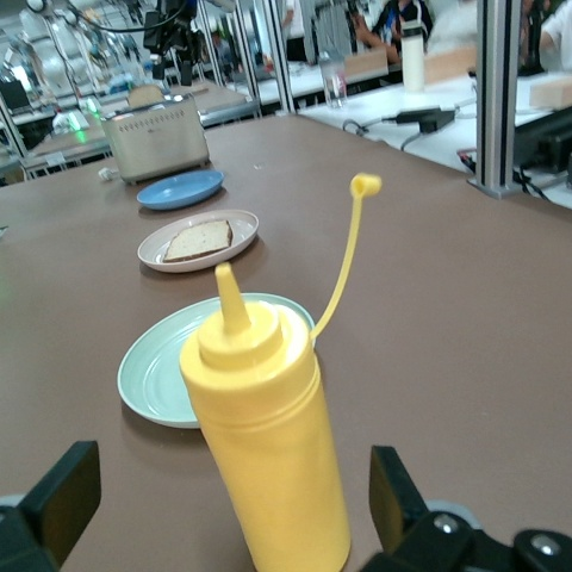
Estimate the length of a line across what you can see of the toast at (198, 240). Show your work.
Actual size: about 11.0 cm
Edge pixels: (165, 252), (231, 230)
Size in the image = sqrt((231 - 165)^2 + (252 - 230)^2) = 70 px
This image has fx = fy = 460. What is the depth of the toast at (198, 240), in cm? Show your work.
Distance from the camera = focal length * actual size / size in the image = 460 * 11.0 / 70 = 72.3 cm
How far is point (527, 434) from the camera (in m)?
0.324
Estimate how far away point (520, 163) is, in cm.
76.3
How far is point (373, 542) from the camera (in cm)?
28.0
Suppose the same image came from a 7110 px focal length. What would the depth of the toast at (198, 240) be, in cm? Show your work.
Distance from the camera = focal length * actual size / size in the image = 7110 * 11.0 / 70 = 1117.3 cm
